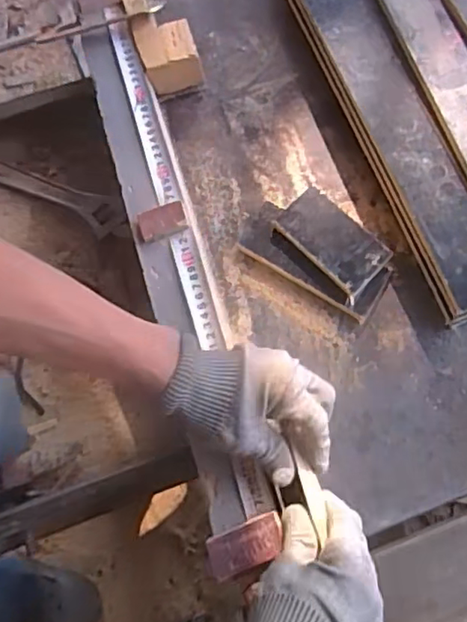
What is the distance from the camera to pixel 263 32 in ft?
2.307

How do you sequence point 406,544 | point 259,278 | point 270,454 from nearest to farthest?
1. point 270,454
2. point 406,544
3. point 259,278

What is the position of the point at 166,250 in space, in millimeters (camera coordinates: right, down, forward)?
(-62, -63, 591)

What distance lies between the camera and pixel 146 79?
0.647 meters

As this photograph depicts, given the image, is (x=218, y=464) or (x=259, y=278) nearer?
(x=218, y=464)

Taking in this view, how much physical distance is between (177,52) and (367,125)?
22.8 centimetres

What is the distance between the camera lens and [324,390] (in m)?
0.503

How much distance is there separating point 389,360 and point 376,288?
0.244ft

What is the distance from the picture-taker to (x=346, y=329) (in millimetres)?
605

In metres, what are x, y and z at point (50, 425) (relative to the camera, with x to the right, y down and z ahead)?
(-0.194, 0.119, 0.715)

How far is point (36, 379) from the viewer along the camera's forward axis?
0.734 meters

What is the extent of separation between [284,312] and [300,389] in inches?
6.29

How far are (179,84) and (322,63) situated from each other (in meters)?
0.173

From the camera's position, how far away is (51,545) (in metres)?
1.347

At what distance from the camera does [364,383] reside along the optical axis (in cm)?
58.4

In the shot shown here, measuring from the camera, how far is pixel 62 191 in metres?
0.772

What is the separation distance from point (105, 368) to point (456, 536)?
35.4cm

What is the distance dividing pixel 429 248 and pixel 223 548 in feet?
1.055

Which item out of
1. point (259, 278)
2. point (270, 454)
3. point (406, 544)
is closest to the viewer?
point (270, 454)

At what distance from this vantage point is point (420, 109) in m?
0.591

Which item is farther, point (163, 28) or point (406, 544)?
point (163, 28)

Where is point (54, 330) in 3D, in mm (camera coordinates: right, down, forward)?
(-114, 9, 417)

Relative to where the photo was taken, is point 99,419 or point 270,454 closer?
point 270,454
